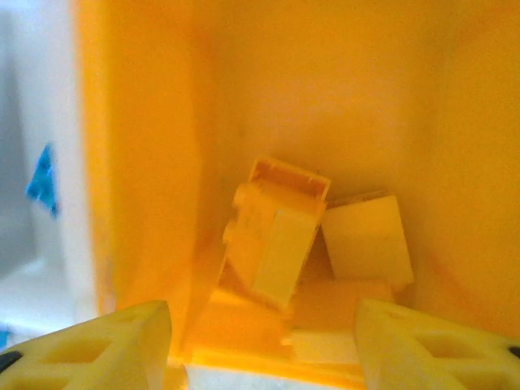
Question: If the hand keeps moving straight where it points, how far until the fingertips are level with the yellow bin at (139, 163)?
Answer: 2.5cm

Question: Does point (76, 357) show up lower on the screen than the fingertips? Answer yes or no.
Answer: yes

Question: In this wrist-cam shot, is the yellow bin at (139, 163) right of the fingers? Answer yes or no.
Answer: no

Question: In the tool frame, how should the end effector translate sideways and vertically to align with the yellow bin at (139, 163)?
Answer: left 3.8cm, up 3.8cm

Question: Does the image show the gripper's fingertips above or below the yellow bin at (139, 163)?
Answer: below

